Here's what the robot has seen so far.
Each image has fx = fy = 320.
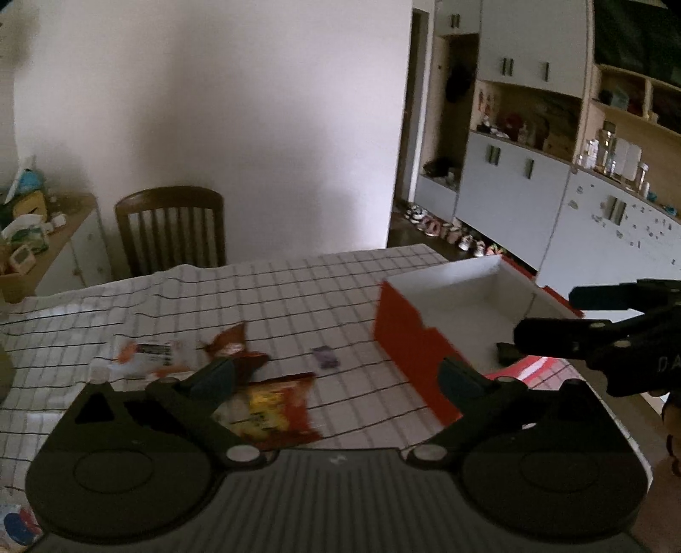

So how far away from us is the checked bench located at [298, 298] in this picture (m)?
0.57 meters

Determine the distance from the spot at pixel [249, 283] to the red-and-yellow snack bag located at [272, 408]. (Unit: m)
0.34 meters

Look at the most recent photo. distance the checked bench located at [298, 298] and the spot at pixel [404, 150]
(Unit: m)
2.92 meters

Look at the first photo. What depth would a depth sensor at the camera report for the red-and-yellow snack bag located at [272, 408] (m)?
0.30 meters

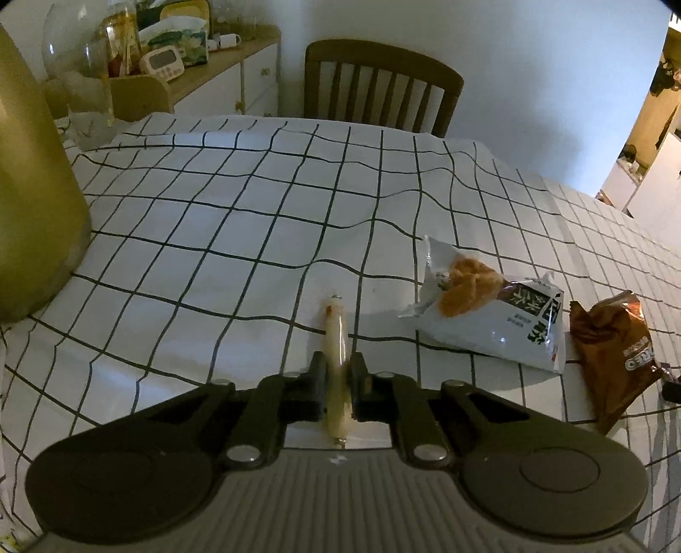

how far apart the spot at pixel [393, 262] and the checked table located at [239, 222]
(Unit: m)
0.12 meters

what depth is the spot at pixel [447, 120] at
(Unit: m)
0.75 meters

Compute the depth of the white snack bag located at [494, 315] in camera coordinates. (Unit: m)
0.16 meters

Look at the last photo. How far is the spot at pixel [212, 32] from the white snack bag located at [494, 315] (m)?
0.88 meters

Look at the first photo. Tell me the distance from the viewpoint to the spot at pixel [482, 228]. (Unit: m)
2.37 meters

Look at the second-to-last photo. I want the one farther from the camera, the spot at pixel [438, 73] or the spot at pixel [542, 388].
the spot at pixel [438, 73]

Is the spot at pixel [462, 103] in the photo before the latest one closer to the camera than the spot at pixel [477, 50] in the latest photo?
no

